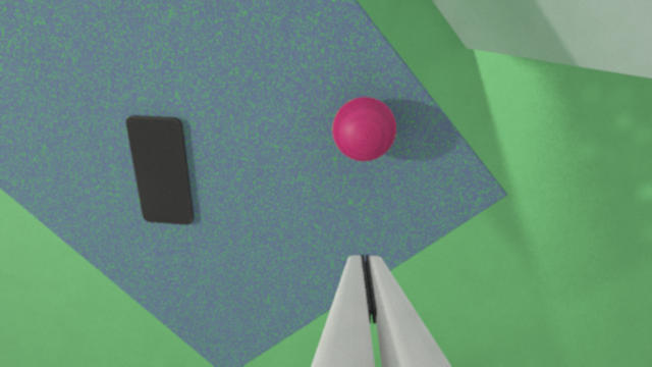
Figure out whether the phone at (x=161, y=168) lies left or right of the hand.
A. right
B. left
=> B
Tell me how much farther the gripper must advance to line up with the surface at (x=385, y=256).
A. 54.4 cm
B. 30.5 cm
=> B
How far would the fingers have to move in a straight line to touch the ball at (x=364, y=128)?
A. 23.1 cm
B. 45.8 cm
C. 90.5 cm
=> A
